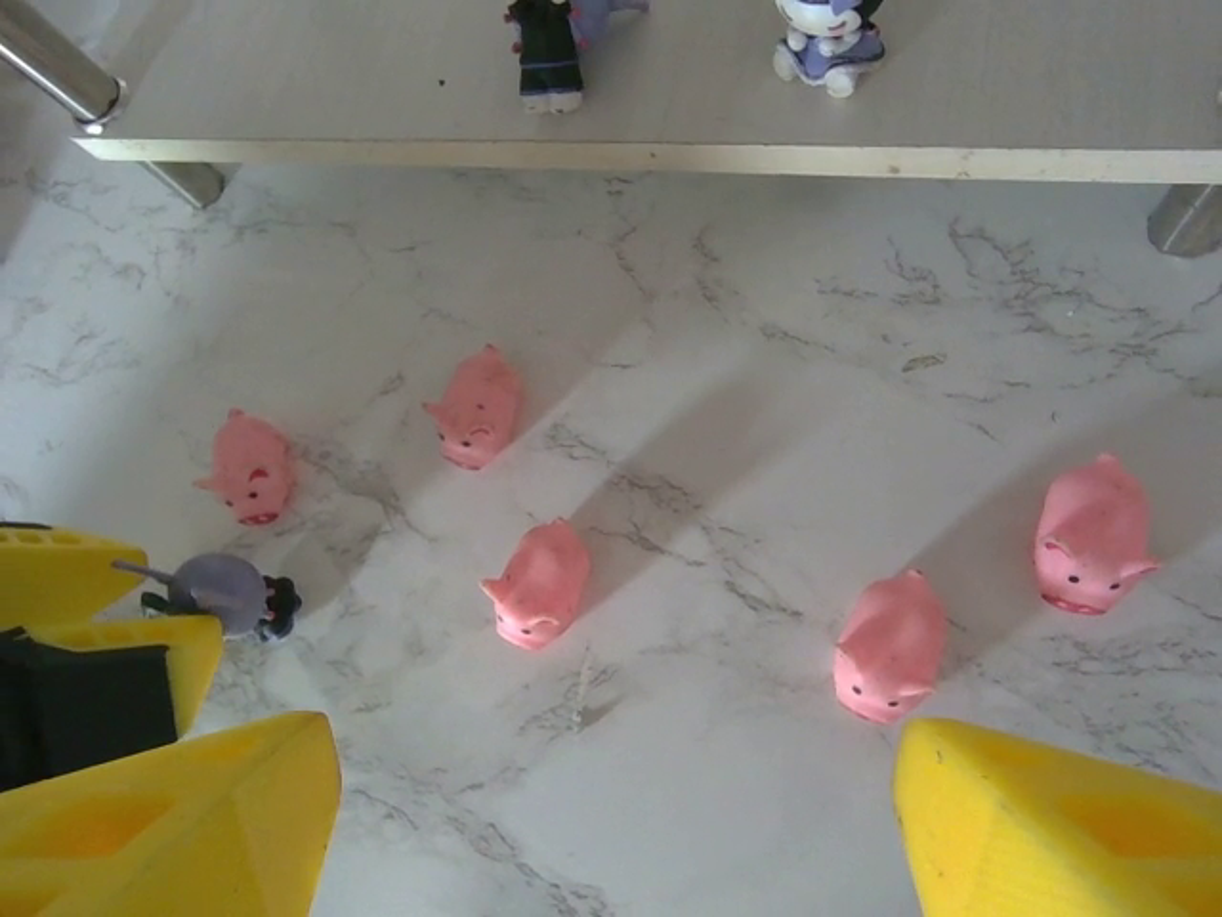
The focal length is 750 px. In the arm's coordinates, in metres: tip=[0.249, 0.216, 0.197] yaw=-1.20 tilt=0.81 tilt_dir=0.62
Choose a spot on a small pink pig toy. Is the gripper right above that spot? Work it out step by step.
Small pink pig toy: pixel (1093, 533)
Going straight down, the gripper lands at: (753, 744)
Error right in the picture ≈ 0.109 m
Error up in the picture ≈ 0.060 m
Picture right, in the arm's axes = (cos(yaw), sin(yaw)) = (cos(-1.20), sin(-1.20)) = (0.362, -0.932)
Picture up, in the arm's axes = (-sin(yaw), cos(yaw)) = (0.932, 0.362)
Move = error right * picture right + error up * picture up = 0.109 * (0.362, -0.932) + 0.060 * (0.932, 0.362) = (0.095, -0.080) m
Target = tip + move = (0.249, 0.216) + (0.095, -0.080) = (0.344, 0.136) m
Length of the move = sqrt(0.095^2 + (-0.080)^2) = 0.124 m
Lined up (within 0.02 m)? 0.124 >= 0.02, so no
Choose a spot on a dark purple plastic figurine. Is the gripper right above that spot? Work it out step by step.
Dark purple plastic figurine: pixel (222, 587)
Going straight down, the gripper lands at: (753, 744)
Error right in the picture ≈ -0.185 m
Error up in the picture ≈ 0.054 m
Picture right, in the arm's axes = (cos(yaw), sin(yaw)) = (cos(-1.20), sin(-1.20)) = (0.362, -0.932)
Picture up, in the arm's axes = (-sin(yaw), cos(yaw)) = (0.932, 0.362)
Move = error right * picture right + error up * picture up = -0.185 * (0.362, -0.932) + 0.054 * (0.932, 0.362) = (-0.017, 0.192) m
Target = tip + move = (0.249, 0.216) + (-0.017, 0.192) = (0.232, 0.408) m
Length of the move = sqrt((-0.017)^2 + 0.192^2) = 0.193 m
Lined up (within 0.02 m)? 0.193 >= 0.02, so no
